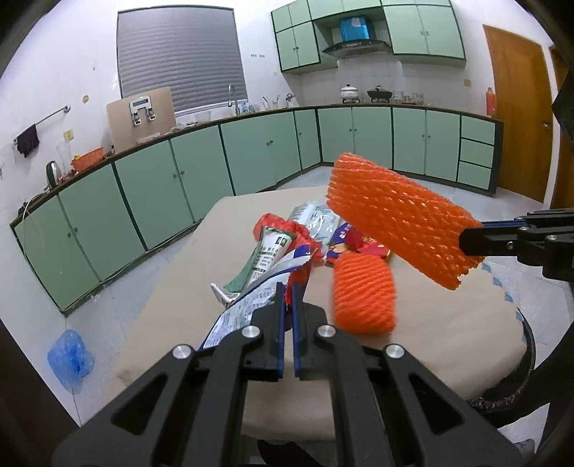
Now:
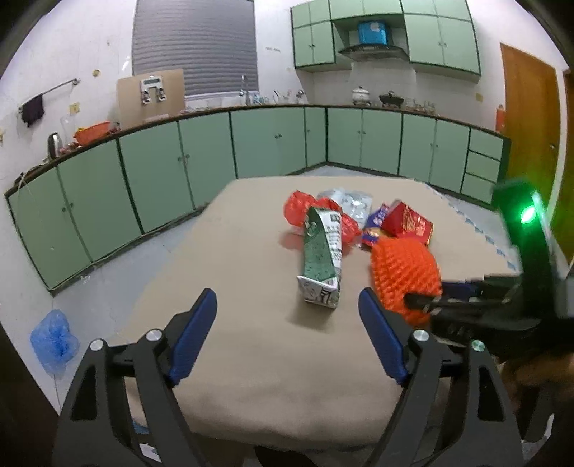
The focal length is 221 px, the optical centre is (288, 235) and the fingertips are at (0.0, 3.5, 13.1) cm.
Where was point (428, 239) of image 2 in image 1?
[388, 252]
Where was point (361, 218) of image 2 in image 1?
[328, 232]
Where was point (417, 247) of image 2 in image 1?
[375, 261]
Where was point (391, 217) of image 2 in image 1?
[349, 233]
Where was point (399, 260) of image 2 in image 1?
[355, 274]
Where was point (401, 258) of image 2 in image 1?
[358, 273]
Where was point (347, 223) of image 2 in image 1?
[306, 244]
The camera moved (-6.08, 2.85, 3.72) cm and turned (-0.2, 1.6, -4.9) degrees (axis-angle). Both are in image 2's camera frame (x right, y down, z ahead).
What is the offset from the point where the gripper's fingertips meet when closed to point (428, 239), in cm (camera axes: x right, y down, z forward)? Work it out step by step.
Match in image 1: (388, 252)
Lens distortion: too large to triangulate
Estimated depth ≈ 27.0 cm
Right of the camera ≈ 20.0 cm
Down from the camera ≈ 0.5 cm
From the fingertips = (right, down, depth) − fingertips = (20.0, 0.5, 27.0) − (0.0, 3.5, 13.1) = (20.0, -3.0, 13.9) cm
If I closed now, would that point be between the fingertips? no
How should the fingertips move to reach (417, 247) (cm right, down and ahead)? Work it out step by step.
Match in image 1: (375, 261)
Lens distortion: too large to triangulate
Estimated depth ≈ 22.4 cm
Right of the camera ≈ 15.0 cm
Down from the camera ≈ 1.4 cm
From the fingertips = (right, down, depth) − fingertips = (15.0, 1.4, 22.4) − (0.0, 3.5, 13.1) = (15.0, -2.1, 9.3) cm
If I closed now, would that point be between the fingertips? no
